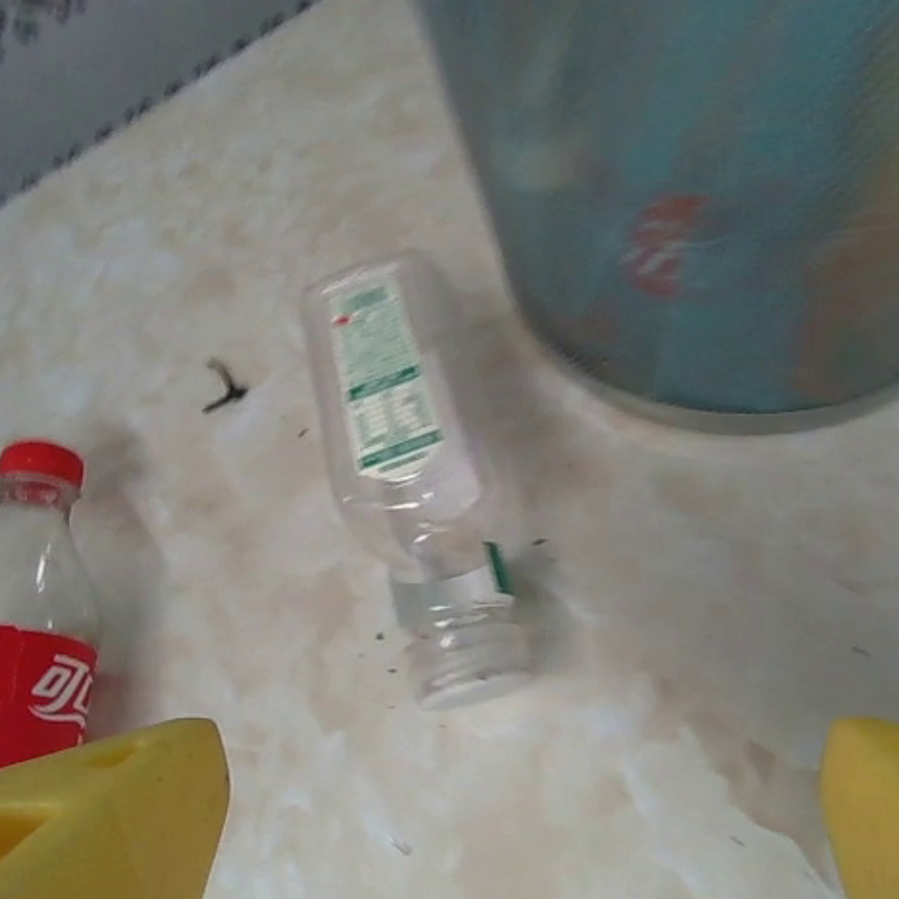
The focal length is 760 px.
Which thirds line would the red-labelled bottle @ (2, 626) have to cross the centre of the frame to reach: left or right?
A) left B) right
B
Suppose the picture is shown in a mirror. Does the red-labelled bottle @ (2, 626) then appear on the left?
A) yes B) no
B
